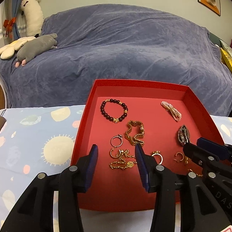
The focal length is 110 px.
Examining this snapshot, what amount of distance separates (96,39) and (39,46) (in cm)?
50.8

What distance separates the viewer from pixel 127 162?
0.157 metres

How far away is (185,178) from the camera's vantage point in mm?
60

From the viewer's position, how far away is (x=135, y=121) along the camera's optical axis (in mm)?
200

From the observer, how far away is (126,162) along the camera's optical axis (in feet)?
0.518

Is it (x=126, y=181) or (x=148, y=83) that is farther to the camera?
(x=148, y=83)

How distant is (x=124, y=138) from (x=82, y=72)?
1.757 ft

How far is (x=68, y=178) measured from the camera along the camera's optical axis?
2.50 inches

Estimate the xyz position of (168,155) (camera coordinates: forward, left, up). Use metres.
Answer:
(0.164, -0.089, -0.066)

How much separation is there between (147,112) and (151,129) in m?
0.047

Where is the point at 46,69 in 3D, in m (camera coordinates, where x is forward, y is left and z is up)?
(0.562, 0.449, 0.302)

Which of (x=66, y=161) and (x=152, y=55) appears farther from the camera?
(x=152, y=55)

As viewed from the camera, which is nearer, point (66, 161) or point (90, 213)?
point (90, 213)

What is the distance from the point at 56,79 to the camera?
0.598 meters

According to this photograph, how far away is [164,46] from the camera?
74.3cm

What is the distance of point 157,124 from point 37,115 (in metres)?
0.277

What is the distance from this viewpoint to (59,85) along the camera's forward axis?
0.622 meters
